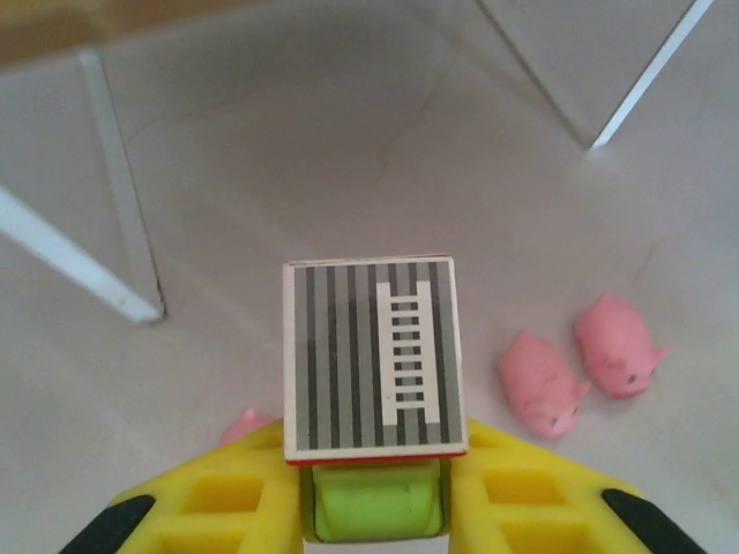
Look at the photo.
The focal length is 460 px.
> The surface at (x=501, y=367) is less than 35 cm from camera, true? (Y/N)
Y
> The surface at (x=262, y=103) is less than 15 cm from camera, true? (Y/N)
N
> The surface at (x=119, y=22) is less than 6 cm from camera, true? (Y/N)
N
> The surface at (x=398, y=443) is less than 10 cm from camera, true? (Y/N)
Y
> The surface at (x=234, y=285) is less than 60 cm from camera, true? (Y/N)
Y
